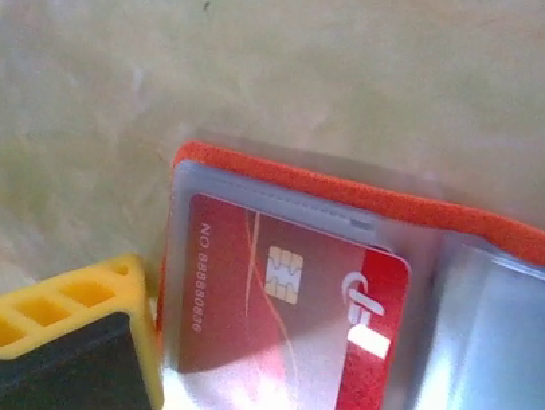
[request] How far does the point at <365, 226> lie from the point of view of this shot?
A) 101 mm
B) 182 mm
C) 56 mm
D) 327 mm
[reply] A)
[request] The point at <420, 320> vs the point at <160, 402>: is the first one nearer the camera?
A) No
B) Yes
[reply] B)
[request] dist the point at <434, 106> to the point at <368, 285>?
A) 19 mm
B) 69 mm
C) 37 mm
[reply] C)
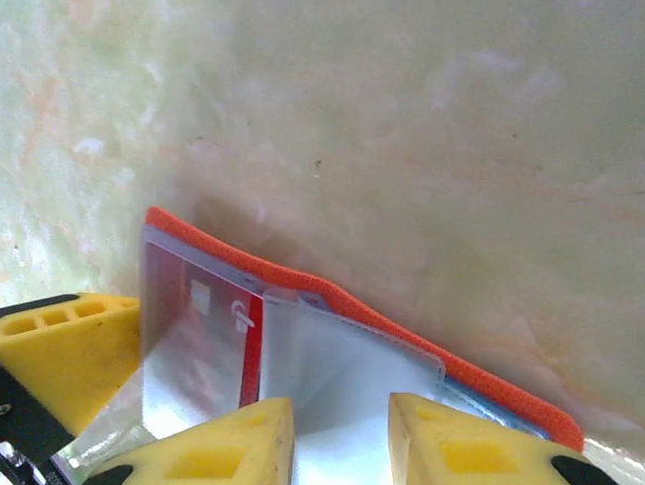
[request] How far does the point at <69, 32> lie from the point of view of this shot?
A) 184 mm
B) 72 mm
C) 115 mm
[reply] A)
[request] The point at <341, 112> vs the point at <90, 363>: is the first one nearer the camera?
A) No
B) Yes
[reply] B)
[request] dist the point at <406, 44> to the point at <254, 308>?
A) 43 mm
B) 81 mm
[reply] B)
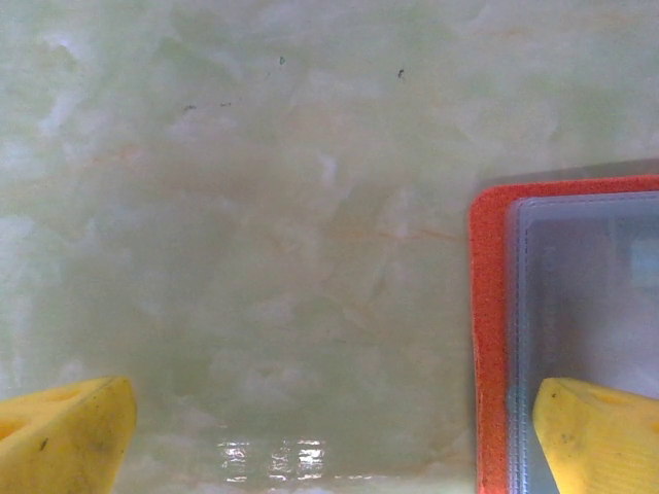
[request] How far does the point at <386, 148> lie from the point of view of this shot?
A) 205 mm
B) 97 mm
[reply] B)
[request] dist the point at <177, 104> to the point at <219, 269>?
A) 26 mm
B) 11 mm
C) 41 mm
D) 17 mm
[reply] C)
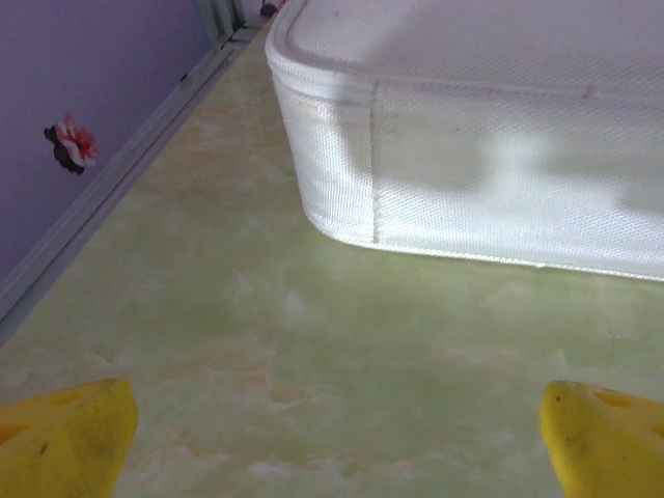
[request] How far does the point at <571, 458> lie from the point of view of this shot?
A) 124 mm
B) 81 mm
C) 34 mm
D) 53 mm
[reply] B)
[request] dist the point at <398, 194> to the point at <229, 330>?
A) 22 mm
B) 47 mm
C) 208 mm
D) 99 mm
[reply] D)
